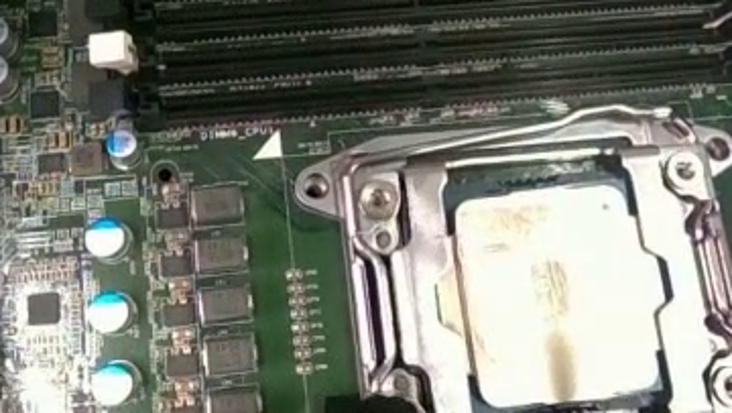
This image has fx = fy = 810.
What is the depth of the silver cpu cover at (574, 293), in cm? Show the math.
Real span: about 8.2 cm
Edge pixels: (356, 323), (731, 272)
Apparent span = sqrt((731 - 356)^2 + (323 - 272)^2) = 378 px
Distance from the camera = focal length * real span / apparent span = 810 * 8.2 / 378 = 17.6 cm
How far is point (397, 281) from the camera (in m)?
0.168
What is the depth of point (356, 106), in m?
0.181
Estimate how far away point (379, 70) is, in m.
0.185
